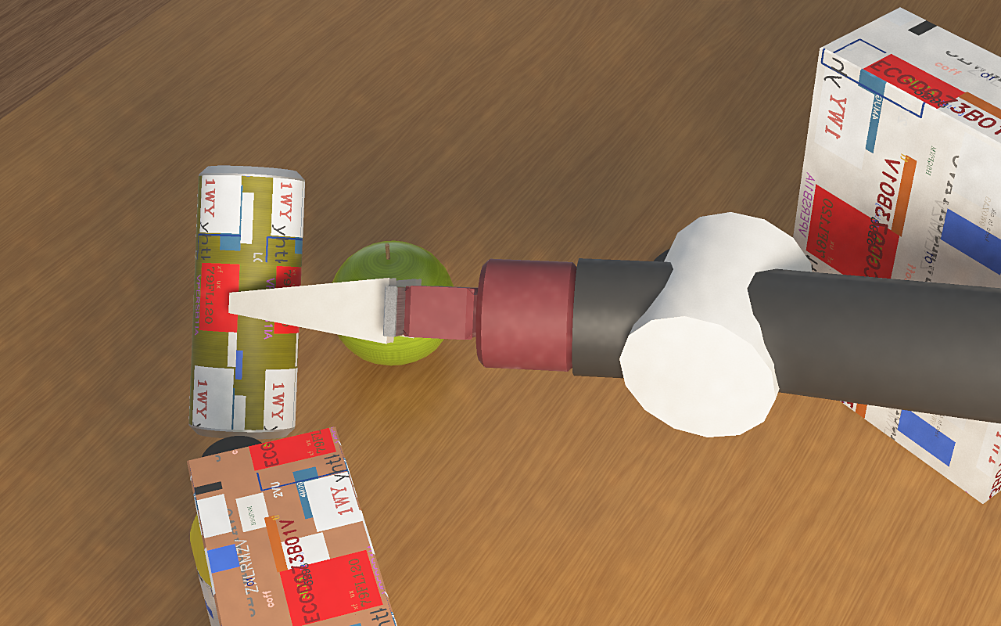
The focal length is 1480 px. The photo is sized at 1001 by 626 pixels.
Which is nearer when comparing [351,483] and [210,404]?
[351,483]

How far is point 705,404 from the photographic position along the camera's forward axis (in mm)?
705

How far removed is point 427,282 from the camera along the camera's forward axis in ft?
2.840

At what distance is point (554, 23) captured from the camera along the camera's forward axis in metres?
1.197

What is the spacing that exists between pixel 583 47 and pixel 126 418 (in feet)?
1.617

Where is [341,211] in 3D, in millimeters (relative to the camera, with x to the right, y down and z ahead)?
(-110, -70, 1019)

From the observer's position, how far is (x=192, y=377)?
737 mm

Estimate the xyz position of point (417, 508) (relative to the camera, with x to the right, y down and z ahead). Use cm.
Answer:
(-4.6, 10.8, 81.9)

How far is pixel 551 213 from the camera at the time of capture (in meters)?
1.012

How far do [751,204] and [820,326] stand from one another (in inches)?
14.32

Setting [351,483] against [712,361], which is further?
[712,361]

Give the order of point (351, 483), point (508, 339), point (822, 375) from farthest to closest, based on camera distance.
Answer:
point (508, 339), point (822, 375), point (351, 483)

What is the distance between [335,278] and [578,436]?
17.2 centimetres

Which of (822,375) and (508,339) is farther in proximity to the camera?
(508,339)

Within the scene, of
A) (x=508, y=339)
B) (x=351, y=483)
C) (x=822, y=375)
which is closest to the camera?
(x=351, y=483)

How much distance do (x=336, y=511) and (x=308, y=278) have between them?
0.440 m

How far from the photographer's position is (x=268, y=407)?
0.729 meters

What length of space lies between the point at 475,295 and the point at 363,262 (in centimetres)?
18.0

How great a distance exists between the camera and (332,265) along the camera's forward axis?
0.976m

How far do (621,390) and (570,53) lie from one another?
0.375 meters

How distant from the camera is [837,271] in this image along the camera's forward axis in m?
0.823

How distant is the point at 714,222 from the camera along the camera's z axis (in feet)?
2.390

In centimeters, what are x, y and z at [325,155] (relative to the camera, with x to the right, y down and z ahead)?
(-12.6, -11.4, 106.9)
